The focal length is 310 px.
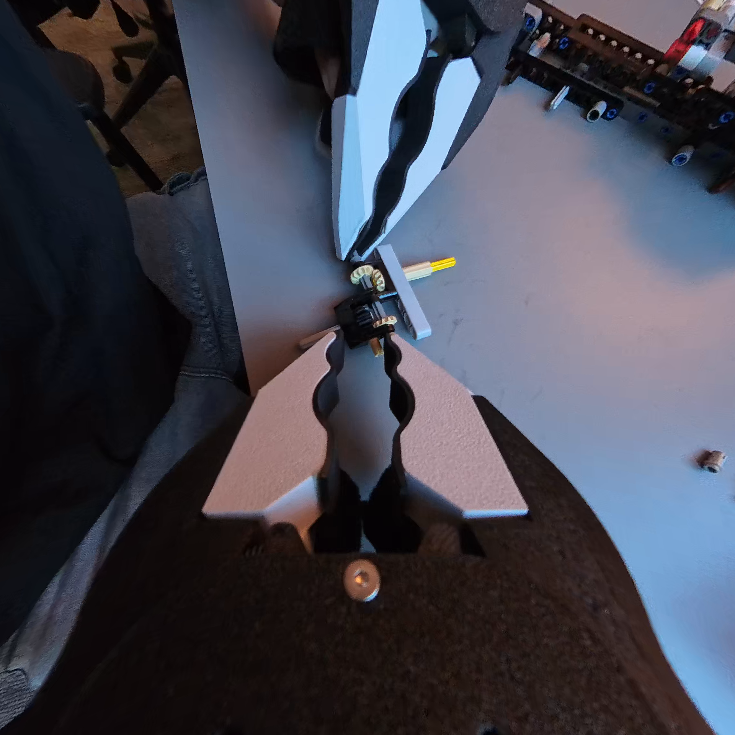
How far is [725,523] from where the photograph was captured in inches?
5.43

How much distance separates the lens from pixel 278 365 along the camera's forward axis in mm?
156

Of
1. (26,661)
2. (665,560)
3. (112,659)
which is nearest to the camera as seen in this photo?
(112,659)

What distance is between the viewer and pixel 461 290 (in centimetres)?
16.7

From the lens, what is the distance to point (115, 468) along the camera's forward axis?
0.756 feet

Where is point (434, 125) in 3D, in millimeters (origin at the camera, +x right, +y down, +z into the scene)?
(31, -112, 142)

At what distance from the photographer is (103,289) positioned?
212mm

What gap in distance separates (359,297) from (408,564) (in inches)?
4.84

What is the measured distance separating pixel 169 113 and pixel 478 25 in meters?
1.428

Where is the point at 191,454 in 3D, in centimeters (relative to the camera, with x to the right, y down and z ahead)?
(-4.3, 2.1, 7.6)

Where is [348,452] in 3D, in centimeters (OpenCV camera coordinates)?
(-0.9, 4.0, 14.6)

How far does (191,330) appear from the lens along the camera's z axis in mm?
314

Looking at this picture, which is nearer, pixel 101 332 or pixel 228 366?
pixel 101 332

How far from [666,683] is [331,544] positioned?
0.115 meters

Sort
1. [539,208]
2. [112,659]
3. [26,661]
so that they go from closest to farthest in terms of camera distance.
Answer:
[112,659], [539,208], [26,661]

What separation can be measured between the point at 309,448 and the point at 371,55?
0.468 ft

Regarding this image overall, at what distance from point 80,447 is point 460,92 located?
31.4 centimetres

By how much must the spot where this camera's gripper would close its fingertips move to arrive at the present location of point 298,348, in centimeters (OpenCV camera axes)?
(-3.5, 0.6, 0.7)

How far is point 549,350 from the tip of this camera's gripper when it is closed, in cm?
9.5

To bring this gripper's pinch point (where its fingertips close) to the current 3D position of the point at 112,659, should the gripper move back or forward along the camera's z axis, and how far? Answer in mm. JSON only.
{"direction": "back", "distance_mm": 111}

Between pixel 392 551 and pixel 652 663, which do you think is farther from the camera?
pixel 392 551

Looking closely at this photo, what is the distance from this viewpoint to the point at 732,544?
0.136m

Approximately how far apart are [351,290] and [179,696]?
0.502 ft

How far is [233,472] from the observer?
0.235 ft

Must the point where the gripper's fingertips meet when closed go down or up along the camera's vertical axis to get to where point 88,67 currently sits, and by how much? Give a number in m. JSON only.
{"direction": "up", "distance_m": 0.261}

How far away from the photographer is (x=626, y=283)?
167mm

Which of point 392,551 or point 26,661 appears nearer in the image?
point 392,551
